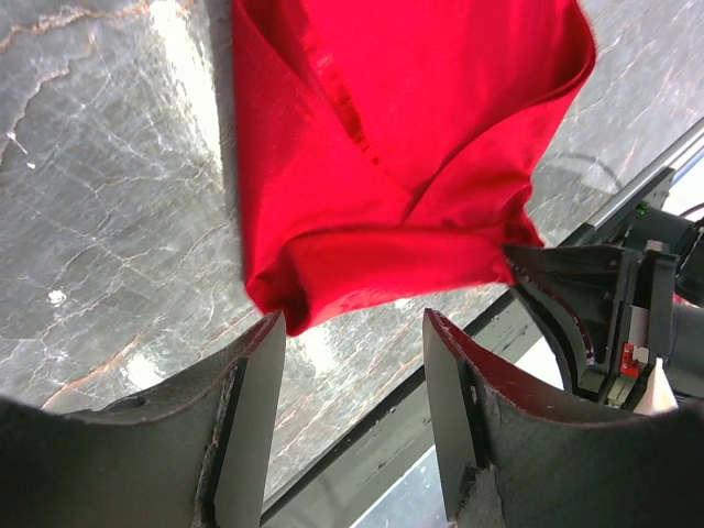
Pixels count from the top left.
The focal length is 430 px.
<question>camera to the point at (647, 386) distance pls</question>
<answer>0.211 metres</answer>
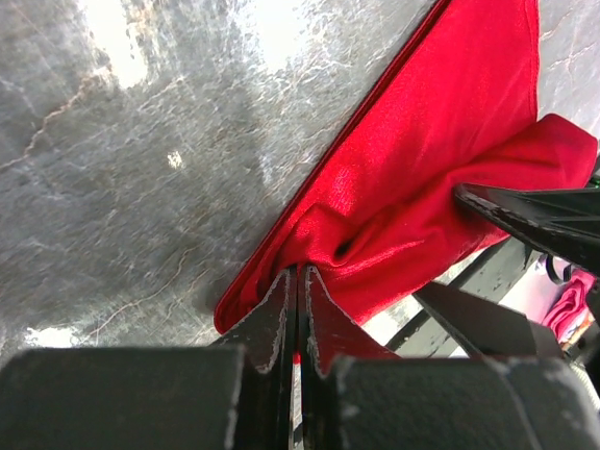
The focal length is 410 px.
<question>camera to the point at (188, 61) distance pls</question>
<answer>0.092 metres</answer>
